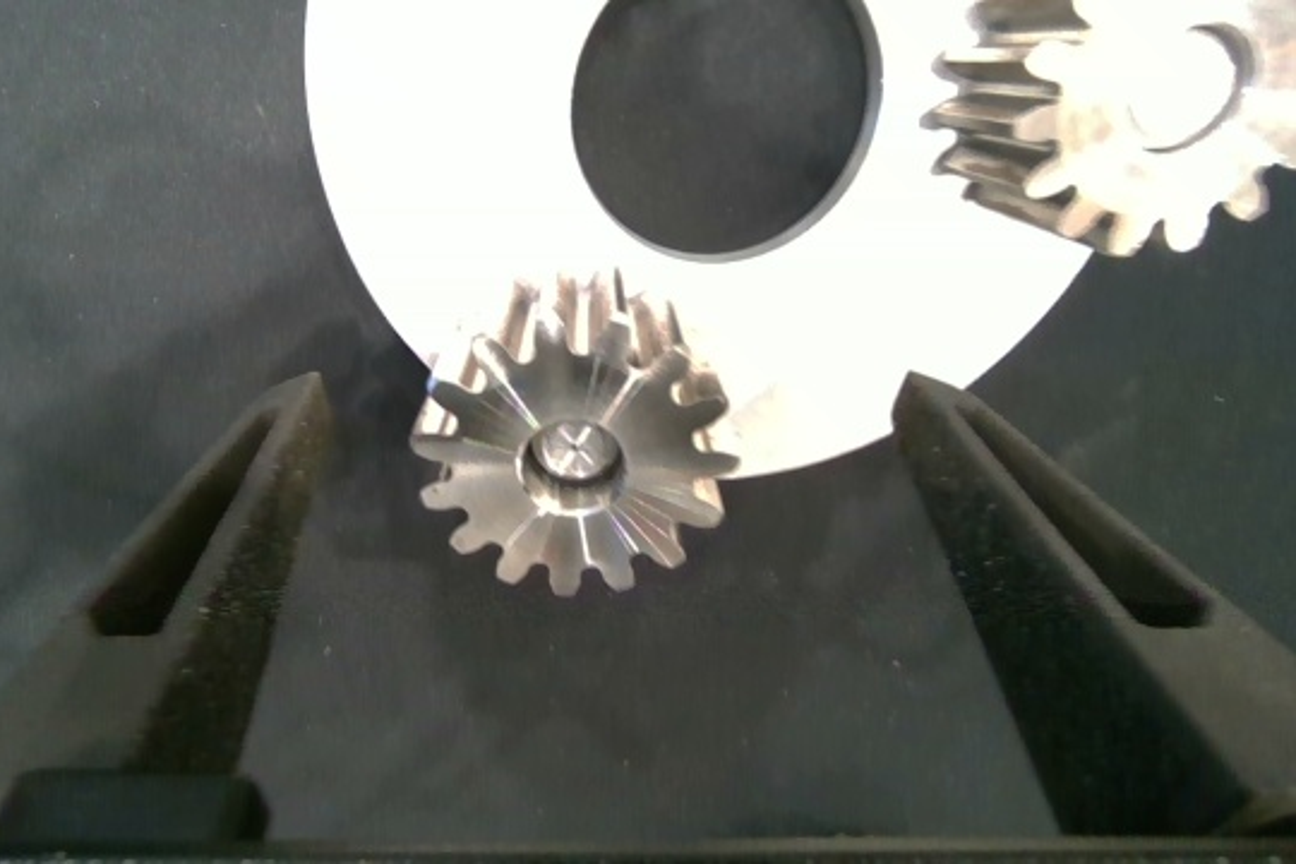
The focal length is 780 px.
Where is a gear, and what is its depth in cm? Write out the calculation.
Location: (567, 421)
Edges: (476, 340), (680, 544)
Size in pixels = √((680 - 476)² + (544 - 340)²) = 288 px
Physical size ≈ 4.3 cm
Distance from the camera = focal length × physical size / size in pixels = 780 × 4.3 / 288 = 11.6 cm
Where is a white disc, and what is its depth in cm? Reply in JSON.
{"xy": [915, 284], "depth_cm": 13.9}
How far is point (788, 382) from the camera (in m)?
0.15
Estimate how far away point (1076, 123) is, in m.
0.10
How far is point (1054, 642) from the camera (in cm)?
8.5
